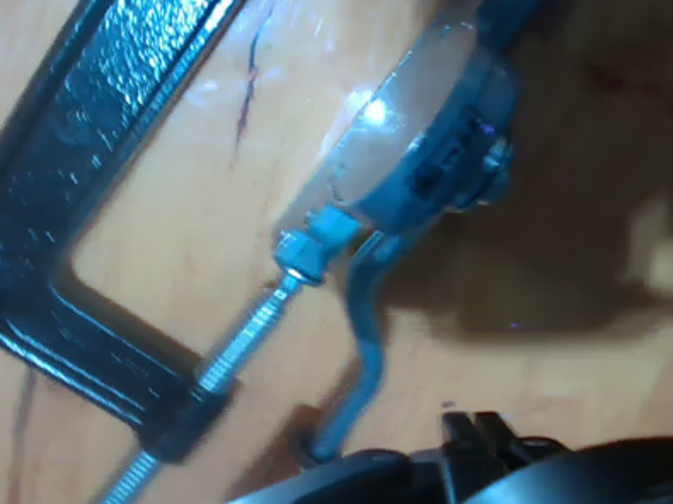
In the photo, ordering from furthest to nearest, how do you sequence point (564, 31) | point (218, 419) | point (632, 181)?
point (218, 419)
point (632, 181)
point (564, 31)

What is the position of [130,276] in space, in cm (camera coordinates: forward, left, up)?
(33.1, 8.8, -1.1)

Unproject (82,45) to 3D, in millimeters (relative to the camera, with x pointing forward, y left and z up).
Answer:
(289, 95, 77)

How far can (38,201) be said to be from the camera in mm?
306

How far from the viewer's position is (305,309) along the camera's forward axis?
0.339m

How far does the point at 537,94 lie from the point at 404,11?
64 millimetres

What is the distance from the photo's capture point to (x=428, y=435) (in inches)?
14.29

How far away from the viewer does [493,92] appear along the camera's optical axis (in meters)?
0.231

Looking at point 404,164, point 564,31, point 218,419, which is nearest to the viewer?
point 404,164

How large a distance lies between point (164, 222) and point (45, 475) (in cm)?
13.7

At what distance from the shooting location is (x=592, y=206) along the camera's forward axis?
1.084 feet

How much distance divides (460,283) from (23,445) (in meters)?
0.212

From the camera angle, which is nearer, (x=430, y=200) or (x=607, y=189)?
(x=430, y=200)

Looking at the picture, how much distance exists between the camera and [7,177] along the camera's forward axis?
302mm

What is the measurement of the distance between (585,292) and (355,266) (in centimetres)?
11.8

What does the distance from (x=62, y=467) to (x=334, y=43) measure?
0.748ft

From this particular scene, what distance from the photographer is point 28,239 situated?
0.310 m

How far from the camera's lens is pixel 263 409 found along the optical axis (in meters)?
0.354

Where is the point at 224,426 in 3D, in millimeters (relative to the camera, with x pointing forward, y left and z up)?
(356, 52, -81)

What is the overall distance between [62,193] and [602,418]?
262 millimetres

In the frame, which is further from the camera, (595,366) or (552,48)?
(595,366)

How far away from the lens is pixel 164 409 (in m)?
0.326
